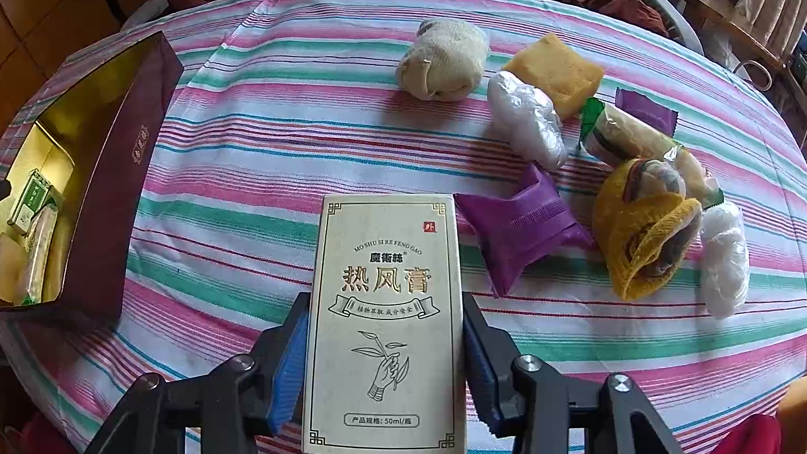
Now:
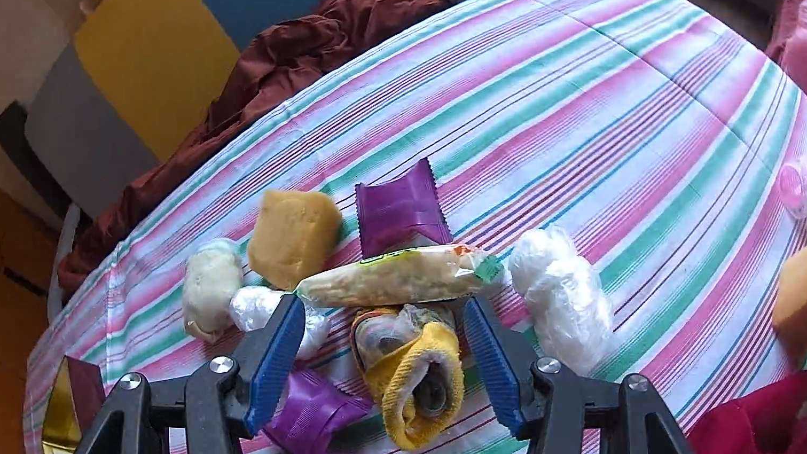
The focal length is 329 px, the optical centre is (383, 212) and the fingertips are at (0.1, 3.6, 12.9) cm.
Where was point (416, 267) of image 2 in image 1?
[681, 160]
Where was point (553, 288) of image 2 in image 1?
[736, 241]
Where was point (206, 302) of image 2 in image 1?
[461, 58]
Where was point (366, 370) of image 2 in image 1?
[634, 199]
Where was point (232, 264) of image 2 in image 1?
[485, 54]
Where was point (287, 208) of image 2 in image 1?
[566, 55]
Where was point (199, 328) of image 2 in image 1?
[426, 78]
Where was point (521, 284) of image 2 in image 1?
[712, 230]
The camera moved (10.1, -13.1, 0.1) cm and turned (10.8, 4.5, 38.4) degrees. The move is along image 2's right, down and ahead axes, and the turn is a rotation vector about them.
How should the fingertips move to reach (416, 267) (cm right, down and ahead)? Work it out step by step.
Match in image 1: (681, 160)
Lens distortion: too large to triangulate
Estimated depth ≈ 15.5 cm
Right of the camera = (x - centre x) * depth / focal length = (416 - 383) * 15.5 / 329 = 1.6 cm
Down from the camera = (y - centre y) * depth / focal length = (267 - 212) * 15.5 / 329 = 2.6 cm
Offset = (right, down, depth) - fingertips = (1.6, 2.6, 15.5) - (0.1, 3.6, 12.9) = (1.5, -1.0, 2.6) cm
Between the fingers? no
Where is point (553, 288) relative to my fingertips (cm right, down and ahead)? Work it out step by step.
Match in image 1: (736, 241)
Lens distortion: too large to triangulate
Estimated depth ≈ 13.5 cm
Right of the camera ≈ 7.9 cm
Down from the camera ≈ 3.5 cm
Offset = (right, down, depth) - fingertips = (7.9, 3.5, 13.5) - (0.1, 3.6, 12.9) = (7.8, -0.1, 0.6) cm
Between the fingers? no
